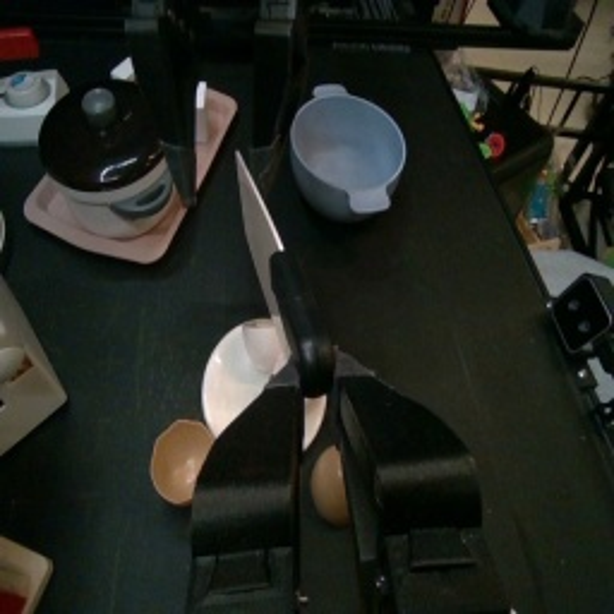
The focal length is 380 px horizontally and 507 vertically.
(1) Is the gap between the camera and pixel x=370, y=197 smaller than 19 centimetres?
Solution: no
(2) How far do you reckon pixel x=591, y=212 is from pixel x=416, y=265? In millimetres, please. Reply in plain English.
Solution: The vector from pixel x=591, y=212 to pixel x=416, y=265 has a length of 1625 millimetres.
